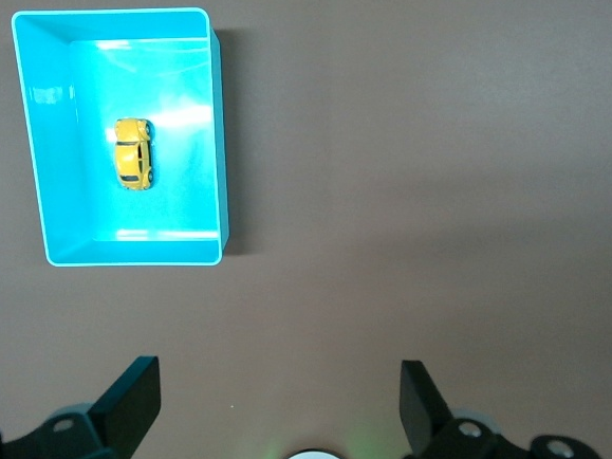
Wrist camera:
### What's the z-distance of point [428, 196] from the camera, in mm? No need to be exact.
Maybe 627 mm.

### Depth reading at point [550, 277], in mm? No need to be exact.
About 653 mm from the camera.

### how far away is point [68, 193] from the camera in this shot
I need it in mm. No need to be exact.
That's 591 mm.

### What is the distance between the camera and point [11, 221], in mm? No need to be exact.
Close to 641 mm.

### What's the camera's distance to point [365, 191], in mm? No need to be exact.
It's roughly 627 mm from the lens.

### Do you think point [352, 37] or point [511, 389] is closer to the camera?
Point [352, 37], I think.

